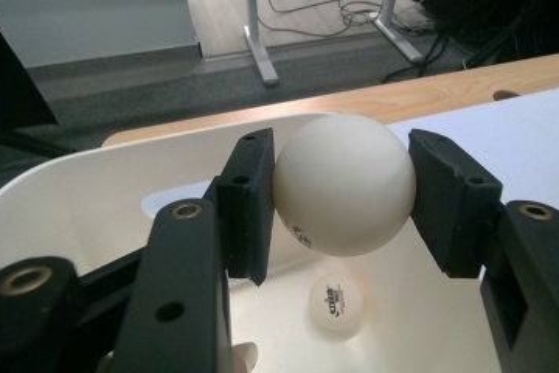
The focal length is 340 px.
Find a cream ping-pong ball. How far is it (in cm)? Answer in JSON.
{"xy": [343, 184], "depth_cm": 9.9}
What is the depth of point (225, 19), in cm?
194.4
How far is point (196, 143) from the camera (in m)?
0.179
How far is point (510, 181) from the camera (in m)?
0.366
